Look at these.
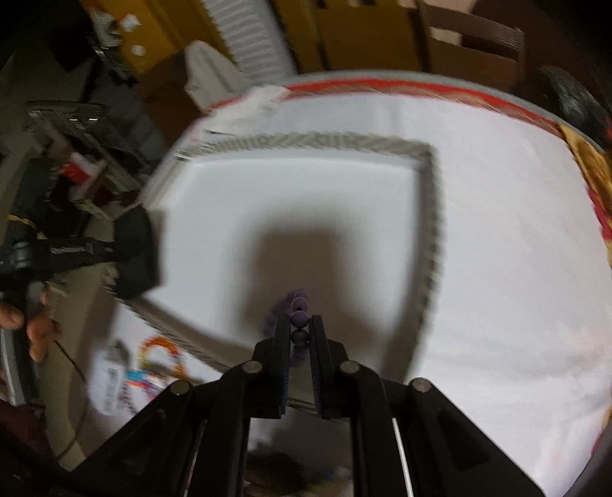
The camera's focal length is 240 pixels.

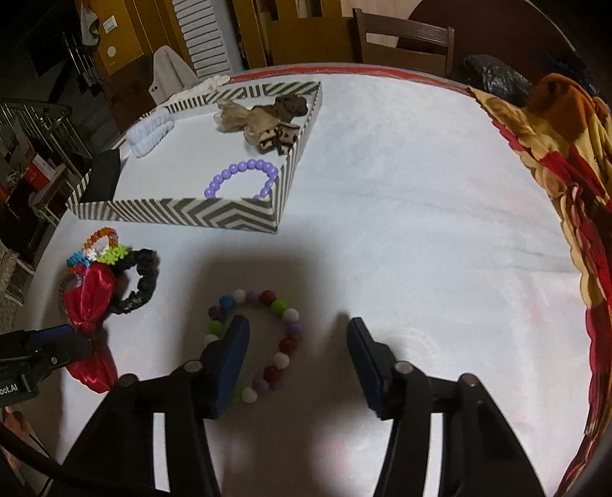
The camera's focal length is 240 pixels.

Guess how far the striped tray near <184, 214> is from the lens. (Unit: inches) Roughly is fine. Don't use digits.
seven inches
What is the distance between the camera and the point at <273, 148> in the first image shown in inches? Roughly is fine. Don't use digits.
ten inches
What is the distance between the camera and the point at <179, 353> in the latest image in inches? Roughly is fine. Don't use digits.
five inches
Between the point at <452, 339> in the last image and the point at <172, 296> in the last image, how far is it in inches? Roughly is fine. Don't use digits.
eight inches
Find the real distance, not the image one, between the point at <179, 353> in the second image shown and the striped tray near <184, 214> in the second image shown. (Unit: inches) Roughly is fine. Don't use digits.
four inches
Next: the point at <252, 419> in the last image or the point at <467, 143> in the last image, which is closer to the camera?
the point at <252, 419> in the last image
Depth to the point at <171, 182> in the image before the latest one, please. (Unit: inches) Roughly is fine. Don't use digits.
eleven inches
